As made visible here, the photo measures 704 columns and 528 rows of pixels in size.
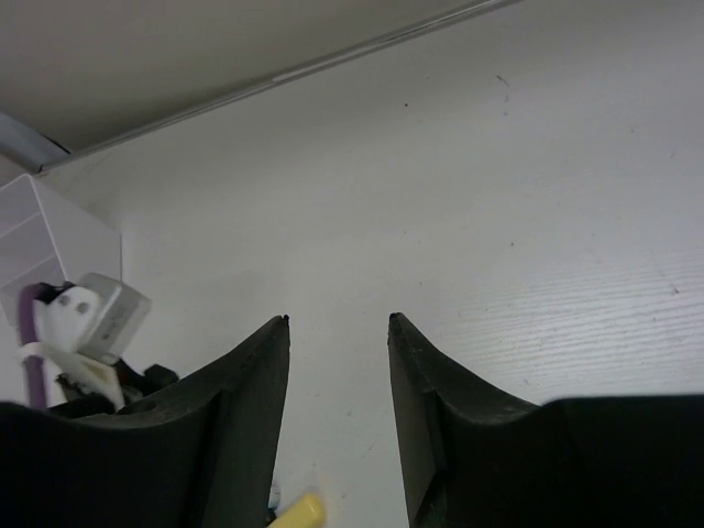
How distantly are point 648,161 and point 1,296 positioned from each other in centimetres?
67.4

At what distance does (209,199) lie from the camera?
0.568 m

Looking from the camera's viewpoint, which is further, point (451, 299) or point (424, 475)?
point (451, 299)

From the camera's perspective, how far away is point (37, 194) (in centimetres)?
48.9

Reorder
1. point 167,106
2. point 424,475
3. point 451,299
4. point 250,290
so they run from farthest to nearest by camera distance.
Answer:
point 167,106 → point 250,290 → point 451,299 → point 424,475

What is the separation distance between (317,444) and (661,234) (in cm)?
32.8

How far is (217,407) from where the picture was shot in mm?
74

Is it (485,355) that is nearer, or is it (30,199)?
(485,355)

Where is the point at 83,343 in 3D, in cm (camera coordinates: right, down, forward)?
(-13.7, 3.9, 21.8)

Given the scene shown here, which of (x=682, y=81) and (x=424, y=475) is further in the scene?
(x=682, y=81)

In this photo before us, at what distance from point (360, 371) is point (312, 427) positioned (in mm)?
63

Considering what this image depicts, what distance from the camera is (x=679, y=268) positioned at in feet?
1.065

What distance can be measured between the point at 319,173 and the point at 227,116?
0.223 m

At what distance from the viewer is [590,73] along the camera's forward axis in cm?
43.3

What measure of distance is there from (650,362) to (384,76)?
1.403ft

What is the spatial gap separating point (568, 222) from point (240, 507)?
1.201ft

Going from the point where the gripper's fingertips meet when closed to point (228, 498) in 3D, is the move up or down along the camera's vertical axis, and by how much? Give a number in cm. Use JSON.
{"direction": "down", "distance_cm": 2.1}

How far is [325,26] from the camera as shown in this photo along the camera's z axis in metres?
0.599

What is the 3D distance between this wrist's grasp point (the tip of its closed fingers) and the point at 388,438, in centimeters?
23.5

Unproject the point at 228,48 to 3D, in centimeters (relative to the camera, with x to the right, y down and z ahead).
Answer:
(-18.4, -32.0, 63.2)

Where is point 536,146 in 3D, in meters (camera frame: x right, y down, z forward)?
(0.176, -0.116, 0.418)

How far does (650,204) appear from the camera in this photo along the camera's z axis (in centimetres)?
35.4

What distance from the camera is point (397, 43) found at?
0.567 m

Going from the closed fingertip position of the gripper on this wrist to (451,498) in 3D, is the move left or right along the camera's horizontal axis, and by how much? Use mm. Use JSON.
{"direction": "right", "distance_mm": 19}

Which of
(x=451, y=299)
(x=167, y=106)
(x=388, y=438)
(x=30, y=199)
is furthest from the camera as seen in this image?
(x=167, y=106)

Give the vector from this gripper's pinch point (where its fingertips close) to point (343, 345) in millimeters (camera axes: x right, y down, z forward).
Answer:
(-4, 53, 252)

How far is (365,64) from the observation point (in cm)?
57.1
